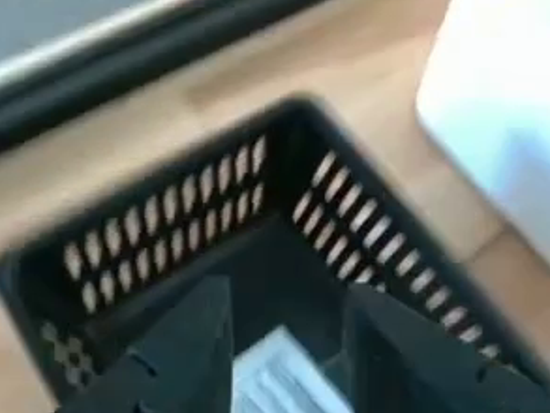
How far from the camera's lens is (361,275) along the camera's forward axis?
211 millimetres

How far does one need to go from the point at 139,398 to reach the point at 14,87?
0.197 m

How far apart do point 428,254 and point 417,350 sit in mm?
104

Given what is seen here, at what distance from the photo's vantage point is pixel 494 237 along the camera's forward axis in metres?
0.247

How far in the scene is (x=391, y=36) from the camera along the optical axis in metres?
0.287

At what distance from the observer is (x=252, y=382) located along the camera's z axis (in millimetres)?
201

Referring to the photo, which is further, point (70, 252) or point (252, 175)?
point (252, 175)

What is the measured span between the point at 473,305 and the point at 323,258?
0.061 m

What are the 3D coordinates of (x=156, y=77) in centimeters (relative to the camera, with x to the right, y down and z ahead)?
(-5.0, -5.4, 25.4)

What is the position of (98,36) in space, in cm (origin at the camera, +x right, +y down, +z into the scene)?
(-7.3, -7.0, 24.5)

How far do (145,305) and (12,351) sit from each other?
0.155 feet

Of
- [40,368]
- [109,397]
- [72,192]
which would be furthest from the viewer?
[72,192]

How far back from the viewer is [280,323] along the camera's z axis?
21.5 centimetres

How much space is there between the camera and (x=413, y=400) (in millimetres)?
78

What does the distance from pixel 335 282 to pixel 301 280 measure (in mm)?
12

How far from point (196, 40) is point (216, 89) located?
2.2cm

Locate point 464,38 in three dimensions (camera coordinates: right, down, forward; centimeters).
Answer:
(6.6, -5.9, 21.5)

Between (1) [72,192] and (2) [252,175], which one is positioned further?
(1) [72,192]

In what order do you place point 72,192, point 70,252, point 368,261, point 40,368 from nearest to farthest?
point 40,368 < point 70,252 < point 368,261 < point 72,192

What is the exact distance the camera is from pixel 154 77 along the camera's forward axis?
0.832ft

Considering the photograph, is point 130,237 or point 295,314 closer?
point 130,237

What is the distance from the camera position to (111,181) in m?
0.234

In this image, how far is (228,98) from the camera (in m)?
0.259
